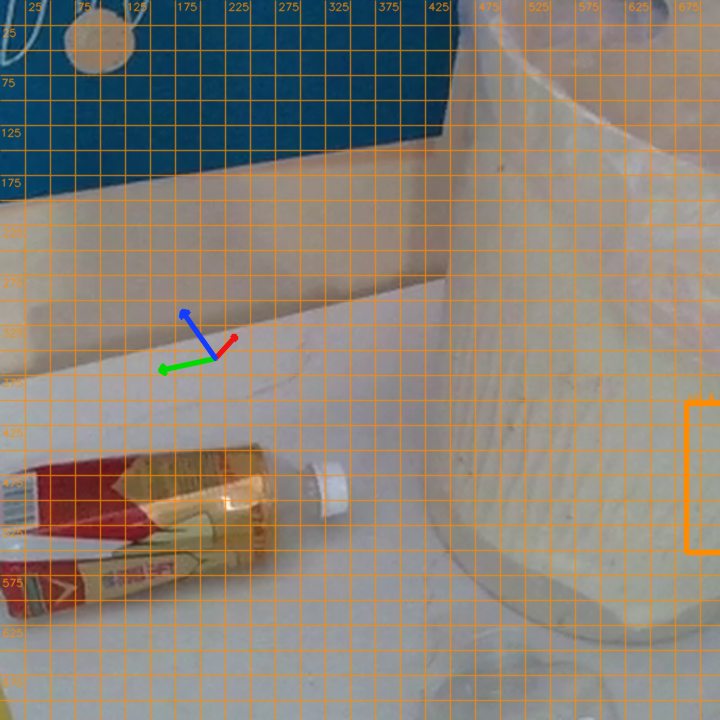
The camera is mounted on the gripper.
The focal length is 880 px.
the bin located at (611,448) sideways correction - right: 0.074 meters
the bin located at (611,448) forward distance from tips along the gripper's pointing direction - 0.261 meters
